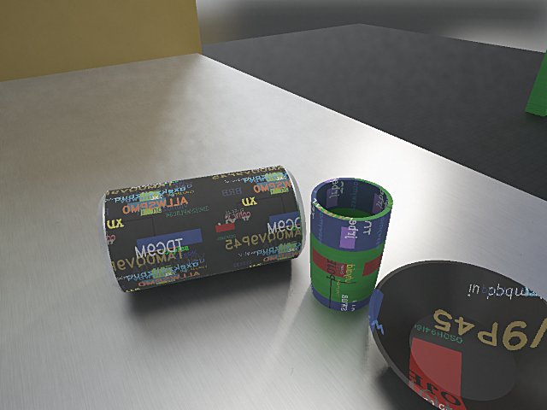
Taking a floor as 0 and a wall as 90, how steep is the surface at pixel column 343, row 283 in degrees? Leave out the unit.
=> 88
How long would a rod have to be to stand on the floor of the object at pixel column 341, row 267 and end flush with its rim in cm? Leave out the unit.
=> 6.7
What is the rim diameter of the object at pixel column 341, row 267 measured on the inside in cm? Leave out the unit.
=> 4.0
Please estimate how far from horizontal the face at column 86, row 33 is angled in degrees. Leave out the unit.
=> 90
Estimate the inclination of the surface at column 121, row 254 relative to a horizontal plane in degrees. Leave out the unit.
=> 68
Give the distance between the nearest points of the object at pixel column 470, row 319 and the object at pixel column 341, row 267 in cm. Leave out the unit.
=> 0.5
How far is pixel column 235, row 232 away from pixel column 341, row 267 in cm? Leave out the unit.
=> 6.5
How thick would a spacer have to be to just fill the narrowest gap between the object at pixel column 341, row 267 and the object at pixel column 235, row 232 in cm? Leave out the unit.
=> 0.5
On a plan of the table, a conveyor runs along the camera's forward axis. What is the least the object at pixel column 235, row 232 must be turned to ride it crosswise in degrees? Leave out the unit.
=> 15
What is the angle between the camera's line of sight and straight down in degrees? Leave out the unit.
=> 56
